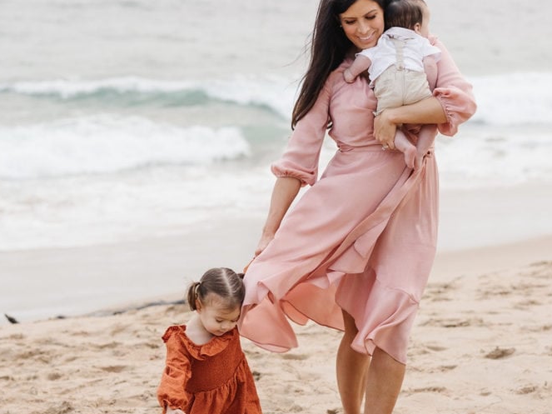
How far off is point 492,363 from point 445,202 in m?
4.60

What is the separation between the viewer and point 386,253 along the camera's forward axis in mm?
3165

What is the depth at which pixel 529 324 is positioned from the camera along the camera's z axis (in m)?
5.09

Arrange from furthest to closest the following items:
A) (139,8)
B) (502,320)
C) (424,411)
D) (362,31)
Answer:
(139,8)
(502,320)
(424,411)
(362,31)

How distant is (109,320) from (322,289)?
2673 millimetres

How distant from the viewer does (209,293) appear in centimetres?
303

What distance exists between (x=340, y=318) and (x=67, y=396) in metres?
1.64

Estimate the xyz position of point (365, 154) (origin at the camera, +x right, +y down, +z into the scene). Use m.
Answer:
(0.32, -0.19, 3.17)

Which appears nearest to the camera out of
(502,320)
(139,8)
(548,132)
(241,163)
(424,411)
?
(424,411)

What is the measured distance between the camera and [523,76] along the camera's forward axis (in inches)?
762

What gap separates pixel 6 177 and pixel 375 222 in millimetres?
8318

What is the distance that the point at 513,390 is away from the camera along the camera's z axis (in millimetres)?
4121

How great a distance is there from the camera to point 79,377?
4.60 metres

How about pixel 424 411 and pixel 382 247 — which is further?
pixel 424 411

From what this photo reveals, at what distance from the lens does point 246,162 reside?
38.8 feet

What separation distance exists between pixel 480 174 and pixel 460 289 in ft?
15.1

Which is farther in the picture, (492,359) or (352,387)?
(492,359)

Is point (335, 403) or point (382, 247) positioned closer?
point (382, 247)

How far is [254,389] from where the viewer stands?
10.8 feet

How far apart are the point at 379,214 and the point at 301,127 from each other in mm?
424

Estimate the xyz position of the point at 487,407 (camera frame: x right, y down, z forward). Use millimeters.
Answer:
(947, 899, 3960)

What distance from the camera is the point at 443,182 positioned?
32.7 feet

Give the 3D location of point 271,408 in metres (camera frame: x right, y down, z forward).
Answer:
(-0.02, 0.94, 4.09)
